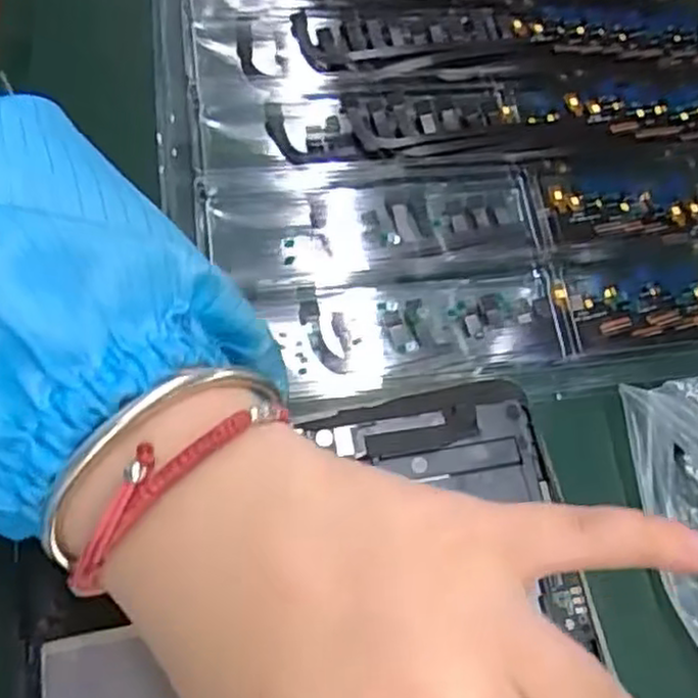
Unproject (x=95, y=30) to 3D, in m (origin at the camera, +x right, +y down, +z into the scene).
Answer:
(-0.132, -0.168, 0.400)

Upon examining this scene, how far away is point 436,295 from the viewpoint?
10.14 inches

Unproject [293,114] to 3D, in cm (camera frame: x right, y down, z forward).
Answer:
(-2.1, -9.2, 29.2)

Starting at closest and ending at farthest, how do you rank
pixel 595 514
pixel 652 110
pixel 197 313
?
pixel 595 514, pixel 197 313, pixel 652 110

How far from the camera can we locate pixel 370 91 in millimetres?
288

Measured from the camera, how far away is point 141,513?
15.0 centimetres

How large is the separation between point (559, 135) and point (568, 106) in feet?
0.050

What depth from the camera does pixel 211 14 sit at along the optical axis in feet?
0.982

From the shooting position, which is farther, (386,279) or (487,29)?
(487,29)

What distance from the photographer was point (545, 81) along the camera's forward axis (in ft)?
0.960

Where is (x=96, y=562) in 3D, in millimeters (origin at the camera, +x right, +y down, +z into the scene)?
(-50, 43, 152)

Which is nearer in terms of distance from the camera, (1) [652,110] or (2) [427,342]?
(2) [427,342]

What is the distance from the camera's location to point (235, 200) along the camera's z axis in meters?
0.276

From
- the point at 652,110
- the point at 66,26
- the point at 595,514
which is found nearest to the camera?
the point at 595,514

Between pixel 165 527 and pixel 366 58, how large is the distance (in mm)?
211

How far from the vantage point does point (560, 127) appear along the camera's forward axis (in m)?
0.287

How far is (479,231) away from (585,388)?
70mm

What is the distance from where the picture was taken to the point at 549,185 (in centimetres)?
28.0

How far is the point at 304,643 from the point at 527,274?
16.2 centimetres

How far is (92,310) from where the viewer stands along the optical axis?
0.537 ft

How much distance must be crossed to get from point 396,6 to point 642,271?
0.146 metres

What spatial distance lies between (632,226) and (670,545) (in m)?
0.159

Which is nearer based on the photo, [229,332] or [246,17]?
[229,332]
